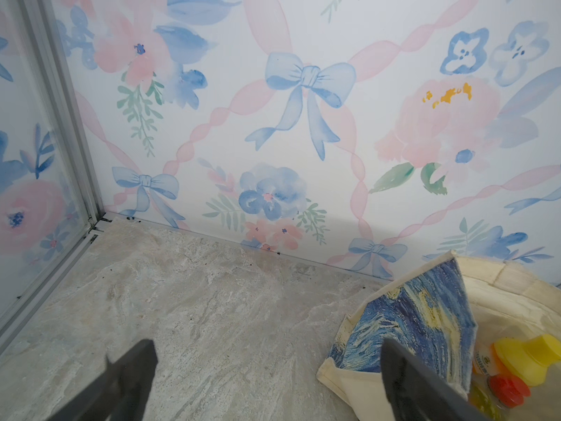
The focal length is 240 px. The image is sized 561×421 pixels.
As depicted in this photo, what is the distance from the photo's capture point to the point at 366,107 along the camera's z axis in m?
0.414

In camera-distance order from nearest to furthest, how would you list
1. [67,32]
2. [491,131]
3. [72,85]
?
[67,32] < [72,85] < [491,131]

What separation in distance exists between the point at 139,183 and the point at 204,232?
0.593 ft

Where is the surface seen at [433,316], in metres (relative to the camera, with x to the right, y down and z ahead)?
(0.191, 0.125, 0.303)

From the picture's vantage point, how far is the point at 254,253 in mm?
571

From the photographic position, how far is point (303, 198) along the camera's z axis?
0.525 meters

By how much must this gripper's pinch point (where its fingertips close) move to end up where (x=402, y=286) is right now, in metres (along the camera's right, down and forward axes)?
(0.191, 0.058, 0.277)

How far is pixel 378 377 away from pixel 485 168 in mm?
418

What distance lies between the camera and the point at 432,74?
384mm

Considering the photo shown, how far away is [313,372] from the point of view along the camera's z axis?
42.2 centimetres

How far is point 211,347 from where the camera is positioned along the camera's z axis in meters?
0.400

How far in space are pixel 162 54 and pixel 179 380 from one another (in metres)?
0.479

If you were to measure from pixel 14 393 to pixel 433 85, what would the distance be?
73.7cm

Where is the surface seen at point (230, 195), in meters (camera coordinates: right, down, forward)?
(-0.115, -0.030, 0.523)

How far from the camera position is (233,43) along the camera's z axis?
359mm

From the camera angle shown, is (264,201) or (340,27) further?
(264,201)

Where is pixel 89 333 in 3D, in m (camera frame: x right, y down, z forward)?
(-0.309, 0.186, 0.361)

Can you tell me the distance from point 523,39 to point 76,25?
0.651 meters

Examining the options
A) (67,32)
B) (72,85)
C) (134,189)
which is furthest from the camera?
(134,189)

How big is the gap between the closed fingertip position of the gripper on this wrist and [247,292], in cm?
41.9

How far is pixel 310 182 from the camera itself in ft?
1.644

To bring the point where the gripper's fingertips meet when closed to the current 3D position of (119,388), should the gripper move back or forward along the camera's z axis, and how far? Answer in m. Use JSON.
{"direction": "back", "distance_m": 0.026}

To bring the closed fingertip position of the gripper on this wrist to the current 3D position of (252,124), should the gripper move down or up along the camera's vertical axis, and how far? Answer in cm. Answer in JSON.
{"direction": "up", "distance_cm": 19.8}

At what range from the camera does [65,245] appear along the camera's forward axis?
0.490m

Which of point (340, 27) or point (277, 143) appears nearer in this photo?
point (340, 27)

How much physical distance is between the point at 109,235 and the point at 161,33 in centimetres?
38.3
